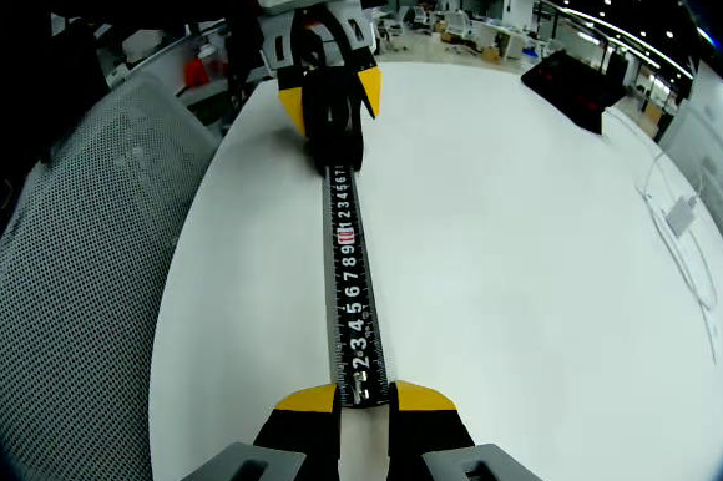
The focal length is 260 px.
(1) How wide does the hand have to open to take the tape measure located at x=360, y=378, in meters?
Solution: 0.026m.
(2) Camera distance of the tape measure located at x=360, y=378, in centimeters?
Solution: 11.6cm.
